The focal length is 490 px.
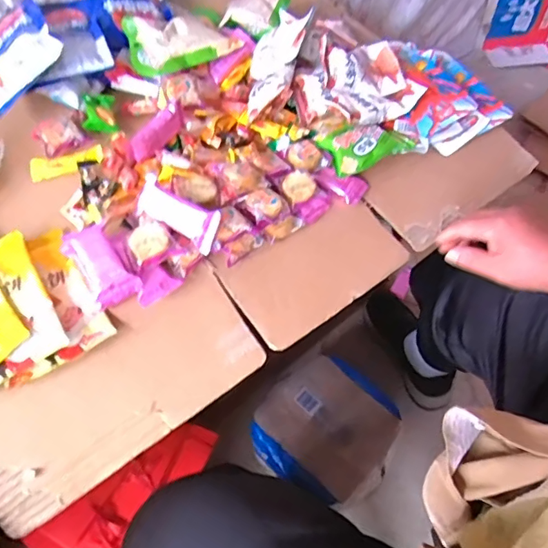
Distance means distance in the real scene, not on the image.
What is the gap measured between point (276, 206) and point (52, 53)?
0.336m

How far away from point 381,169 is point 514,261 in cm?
22.3

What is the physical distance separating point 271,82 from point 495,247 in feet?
1.230

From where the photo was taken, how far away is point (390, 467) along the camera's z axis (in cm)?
91.7

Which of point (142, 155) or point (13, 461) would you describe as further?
point (142, 155)

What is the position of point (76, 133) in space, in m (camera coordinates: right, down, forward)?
(-0.243, -0.175, 0.630)

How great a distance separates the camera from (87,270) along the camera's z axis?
0.519 m

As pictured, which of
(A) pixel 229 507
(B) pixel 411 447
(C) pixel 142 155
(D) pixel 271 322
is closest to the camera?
(A) pixel 229 507

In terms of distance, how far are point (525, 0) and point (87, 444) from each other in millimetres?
1627

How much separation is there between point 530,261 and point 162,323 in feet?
1.260

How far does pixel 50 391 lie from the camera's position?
477 mm

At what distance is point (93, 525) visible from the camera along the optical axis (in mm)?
695

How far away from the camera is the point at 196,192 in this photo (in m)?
0.564

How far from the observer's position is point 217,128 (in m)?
0.670

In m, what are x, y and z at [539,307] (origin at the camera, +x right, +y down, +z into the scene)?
(0.281, 0.035, 0.501)

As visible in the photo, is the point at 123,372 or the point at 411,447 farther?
the point at 411,447

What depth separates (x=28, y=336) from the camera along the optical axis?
0.483m

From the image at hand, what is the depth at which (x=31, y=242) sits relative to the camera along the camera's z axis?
55.3 centimetres

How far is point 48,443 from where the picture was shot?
1.536 feet

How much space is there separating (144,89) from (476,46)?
1.275m

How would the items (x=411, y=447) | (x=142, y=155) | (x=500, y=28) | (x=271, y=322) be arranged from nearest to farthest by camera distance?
(x=271, y=322) → (x=142, y=155) → (x=411, y=447) → (x=500, y=28)

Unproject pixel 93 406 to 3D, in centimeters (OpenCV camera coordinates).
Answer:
(-16.9, 12.5, 48.6)
